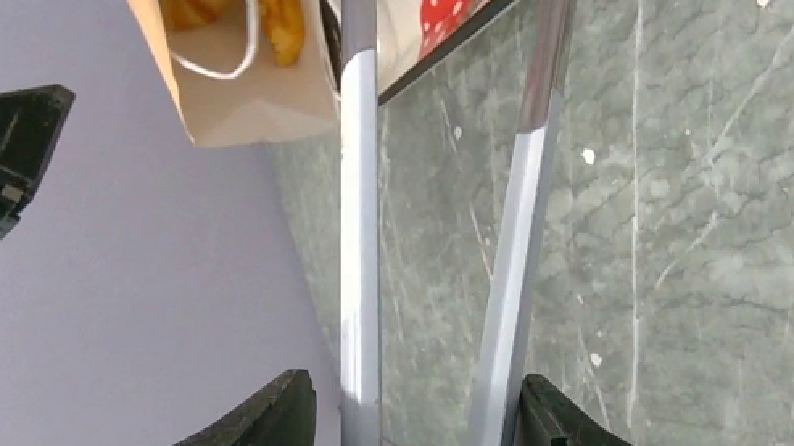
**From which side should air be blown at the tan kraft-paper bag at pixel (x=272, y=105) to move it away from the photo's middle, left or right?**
right

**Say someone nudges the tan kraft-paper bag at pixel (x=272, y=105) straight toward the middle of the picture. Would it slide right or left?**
right

